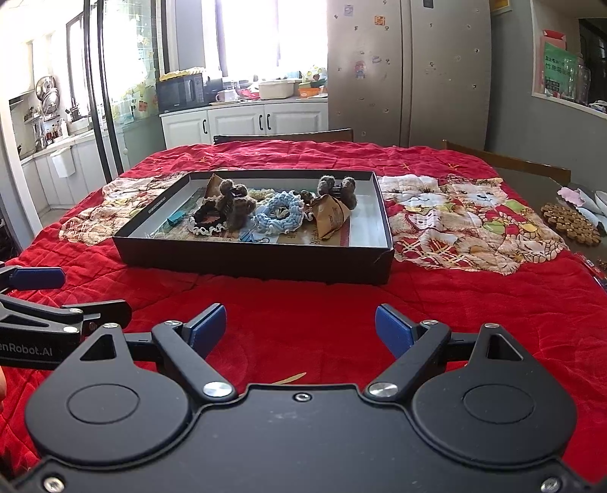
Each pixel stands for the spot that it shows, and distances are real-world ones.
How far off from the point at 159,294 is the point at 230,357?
0.379ft

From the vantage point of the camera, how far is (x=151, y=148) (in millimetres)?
2052

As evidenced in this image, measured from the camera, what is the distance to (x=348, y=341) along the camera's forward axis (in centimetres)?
21.0

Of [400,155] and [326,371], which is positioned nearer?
[326,371]

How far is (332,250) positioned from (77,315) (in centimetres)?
20.0

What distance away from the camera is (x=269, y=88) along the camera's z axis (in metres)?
1.779

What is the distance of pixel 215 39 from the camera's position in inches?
74.64

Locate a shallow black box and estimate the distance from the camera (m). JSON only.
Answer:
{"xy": [250, 259], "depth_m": 0.266}

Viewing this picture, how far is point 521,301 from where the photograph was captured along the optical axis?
0.220 metres

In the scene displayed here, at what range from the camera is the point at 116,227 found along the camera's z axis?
1.286 feet

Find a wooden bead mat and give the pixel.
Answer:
(571, 224)

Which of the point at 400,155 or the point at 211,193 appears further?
the point at 400,155

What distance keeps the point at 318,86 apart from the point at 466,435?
2.062 metres

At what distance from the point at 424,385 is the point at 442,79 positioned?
5.138ft

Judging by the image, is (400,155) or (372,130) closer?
(400,155)

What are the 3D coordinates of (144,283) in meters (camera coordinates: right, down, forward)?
(-0.175, 0.049, 0.277)

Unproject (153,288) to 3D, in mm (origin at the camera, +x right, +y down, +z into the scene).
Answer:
(-158, 52, 270)

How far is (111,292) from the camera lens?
0.260m

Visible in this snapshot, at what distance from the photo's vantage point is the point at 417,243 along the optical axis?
0.312 m

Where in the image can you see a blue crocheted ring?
[280,214]
